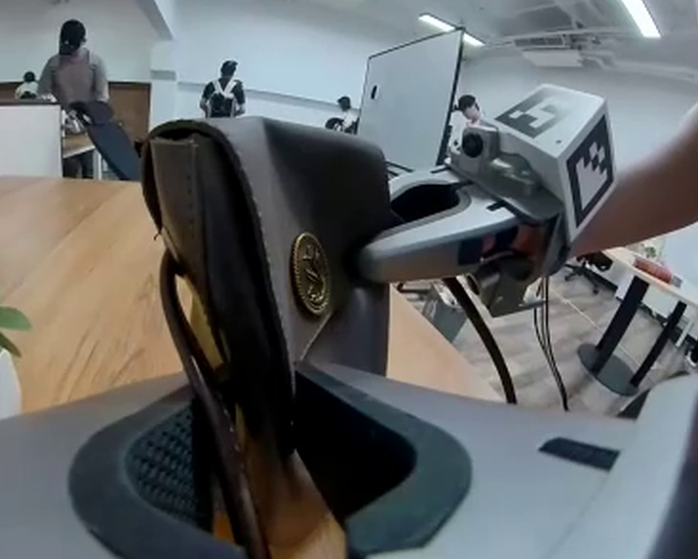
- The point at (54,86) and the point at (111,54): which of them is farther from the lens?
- Probably the point at (111,54).
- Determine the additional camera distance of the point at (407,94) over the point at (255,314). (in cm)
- Roughly 168.7 cm farther from the camera.
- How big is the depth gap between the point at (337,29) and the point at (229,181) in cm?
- 369.0 cm more distance.
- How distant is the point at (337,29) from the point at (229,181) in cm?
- Roughly 551.7 cm.
